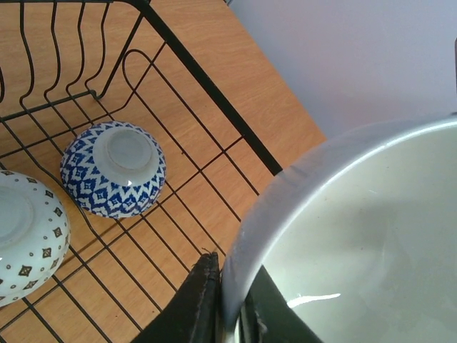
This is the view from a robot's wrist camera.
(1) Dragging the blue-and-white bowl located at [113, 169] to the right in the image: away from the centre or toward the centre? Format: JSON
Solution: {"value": "toward the centre"}
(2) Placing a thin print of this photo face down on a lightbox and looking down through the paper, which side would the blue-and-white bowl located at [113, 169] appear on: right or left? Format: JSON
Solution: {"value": "right"}
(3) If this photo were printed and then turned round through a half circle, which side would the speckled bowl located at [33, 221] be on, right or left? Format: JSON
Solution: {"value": "right"}
